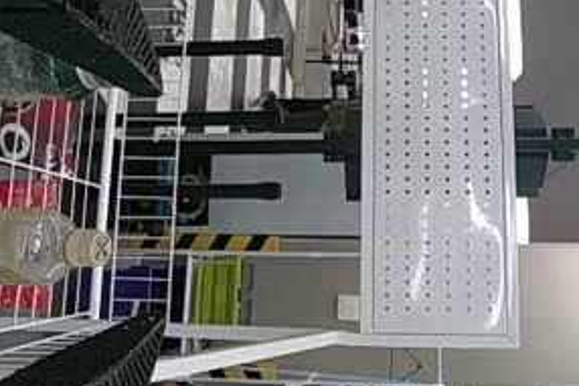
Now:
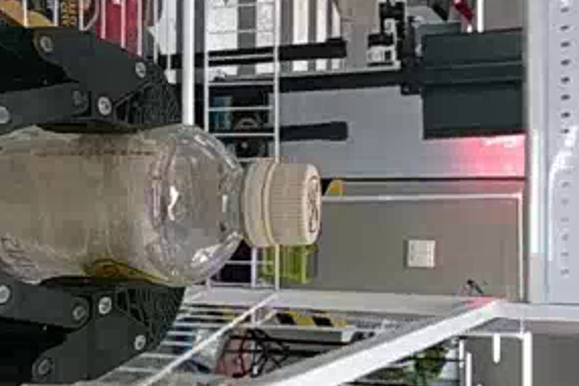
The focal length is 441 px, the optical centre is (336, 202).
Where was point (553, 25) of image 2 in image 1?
[379, 128]
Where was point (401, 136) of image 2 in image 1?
[331, 197]
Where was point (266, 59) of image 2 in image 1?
[213, 122]
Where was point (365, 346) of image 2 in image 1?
[204, 352]
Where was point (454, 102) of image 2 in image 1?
hidden
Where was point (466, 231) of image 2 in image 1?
hidden
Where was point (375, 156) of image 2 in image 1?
[310, 215]
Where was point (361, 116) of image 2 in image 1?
[293, 178]
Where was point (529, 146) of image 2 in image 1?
[362, 214]
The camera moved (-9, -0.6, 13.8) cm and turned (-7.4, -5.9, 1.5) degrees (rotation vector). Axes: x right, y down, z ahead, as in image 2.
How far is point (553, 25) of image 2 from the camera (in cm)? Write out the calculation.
Same point in image 1: (379, 128)
Lens distortion: small
With the camera's turn undone = (379, 128) rotated by (7.4, 5.9, -1.5) degrees = (425, 64)
Shift in x = 425 − 553 = -128 px
Pixels from centre = 425 − 336 = 89 px
Depth = (focal length × move right − pixels from centre × move ahead) ÷ shift = (441 × (-9) − 89 × 13.8) ÷ (-128) = (-3969 − 1228.2) ÷ (-128) = -5197.2 ÷ (-128) = 40.6 cm
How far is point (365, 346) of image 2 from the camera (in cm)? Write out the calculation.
Same point in image 1: (204, 352)
Lens distortion: small
With the camera's turn undone = (204, 352) rotated by (7.4, 5.9, -1.5) degrees = (259, 291)
Shift in x = 259 − 365 = -106 px
Pixels from centre = 259 − 336 = -77 px
Depth = (focal length × move right − pixels from centre × move ahead) ÷ shift = (441 × (-9) − (-77) × 13.8) ÷ (-106) = (-3969 − (-1062.6)) ÷ (-106) = -2906.4 ÷ (-106) = 27.4 cm
